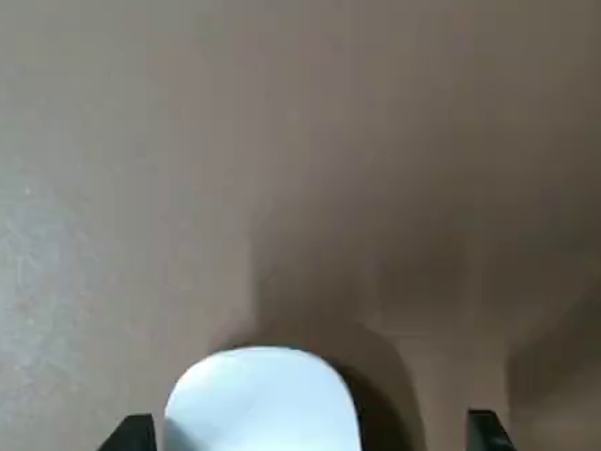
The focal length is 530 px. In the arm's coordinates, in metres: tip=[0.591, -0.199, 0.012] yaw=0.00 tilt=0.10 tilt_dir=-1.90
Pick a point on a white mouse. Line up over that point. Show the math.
White mouse: at (262, 448)
Going straight down, the gripper lands at: (315, 417)
Offset right in the image ≈ -0.014 m
Offset up in the image ≈ -0.003 m
Image right, in the arm's axes = (cos(yaw), sin(yaw)) = (cos(0.00), sin(0.00)) = (1.000, 0.000)
Image up, in the arm's axes = (-sin(yaw), cos(yaw)) = (0.000, 1.000)
Move = offset right × image right + offset up × image up = -0.014 × (1.000, 0.000) + (-0.003) × (0.000, 1.000) = (-0.014, -0.003) m
Goal = tip + move = (0.591, -0.199) + (-0.014, -0.003) = (0.577, -0.202) m
Distance to move = √((-0.014)² + (-0.003)²) = 0.014 m
Lined up to begin with (within 0.02 m)? 0.014 < 0.02, so yes
